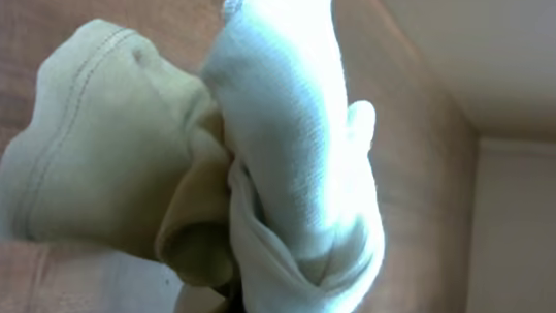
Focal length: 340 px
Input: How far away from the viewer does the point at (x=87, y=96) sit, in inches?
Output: About 3.5 inches.
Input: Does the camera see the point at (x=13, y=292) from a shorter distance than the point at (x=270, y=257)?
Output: No.
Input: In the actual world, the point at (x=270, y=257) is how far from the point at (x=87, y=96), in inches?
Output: About 2.6 inches.
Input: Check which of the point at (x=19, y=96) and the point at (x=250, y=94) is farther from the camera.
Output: The point at (x=19, y=96).
